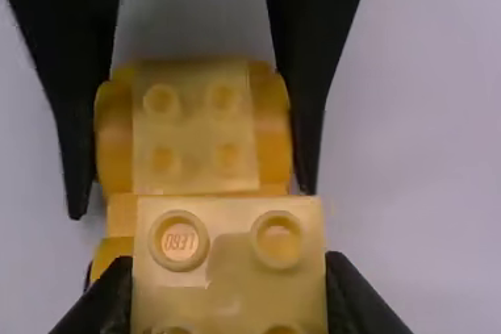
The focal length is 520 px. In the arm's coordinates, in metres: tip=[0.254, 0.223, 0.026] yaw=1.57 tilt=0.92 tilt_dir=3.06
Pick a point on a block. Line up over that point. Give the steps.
Block: at (228, 320)
Where the gripper would land: (231, 284)
Offset right in the image: about -0.002 m
Offset up in the image: about -0.007 m
Image right, in the arm's axes = (cos(yaw), sin(yaw)) = (cos(1.57), sin(1.57)) = (0.001, 1.000)
Image up, in the arm's axes = (-sin(yaw), cos(yaw)) = (-1.000, 0.001)
Move = offset right * image right + offset up * image up = -0.002 * (0.001, 1.000) + (-0.007) * (-1.000, 0.001) = (0.007, -0.002) m
Goal = tip + move = (0.254, 0.223) + (0.007, -0.002) = (0.261, 0.221) m
Length of the move = sqrt(0.007^2 + (-0.002)^2) = 0.007 m
Lined up before moving (within 0.02 m)? 0.007 < 0.02, so yes
